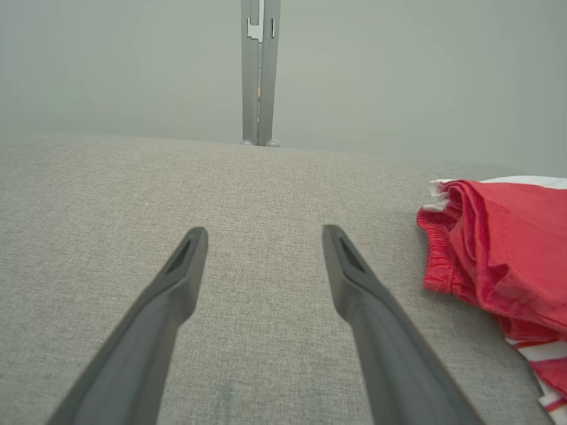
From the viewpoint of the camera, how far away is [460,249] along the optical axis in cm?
20.6

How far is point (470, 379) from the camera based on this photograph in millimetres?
181

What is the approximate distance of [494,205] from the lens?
0.658ft

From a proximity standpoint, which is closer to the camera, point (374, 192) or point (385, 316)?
point (385, 316)

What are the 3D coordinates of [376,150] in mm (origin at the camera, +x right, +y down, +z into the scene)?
(234, -155, 756)

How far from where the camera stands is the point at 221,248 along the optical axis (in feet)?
0.78

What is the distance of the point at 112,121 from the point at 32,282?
0.63m

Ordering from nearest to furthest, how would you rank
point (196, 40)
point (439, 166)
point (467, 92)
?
point (439, 166)
point (196, 40)
point (467, 92)

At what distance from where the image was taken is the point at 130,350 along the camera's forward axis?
6.0 cm

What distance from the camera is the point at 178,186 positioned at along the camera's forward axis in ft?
0.99

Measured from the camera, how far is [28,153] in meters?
0.34

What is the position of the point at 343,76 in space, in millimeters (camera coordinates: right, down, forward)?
(133, -301, 654)

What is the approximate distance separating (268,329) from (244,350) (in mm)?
21

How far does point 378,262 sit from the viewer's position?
0.802 ft

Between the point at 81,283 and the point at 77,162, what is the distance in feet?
0.67

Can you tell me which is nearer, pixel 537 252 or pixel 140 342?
pixel 140 342

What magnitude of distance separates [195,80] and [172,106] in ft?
0.29

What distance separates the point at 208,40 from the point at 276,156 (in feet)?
1.25

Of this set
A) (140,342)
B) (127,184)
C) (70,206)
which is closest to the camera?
(140,342)

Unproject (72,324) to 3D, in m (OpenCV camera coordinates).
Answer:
(-0.137, 0.074, 0.175)

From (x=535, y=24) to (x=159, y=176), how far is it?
772 millimetres

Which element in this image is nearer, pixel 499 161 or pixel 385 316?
pixel 385 316

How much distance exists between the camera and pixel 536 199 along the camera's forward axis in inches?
9.08
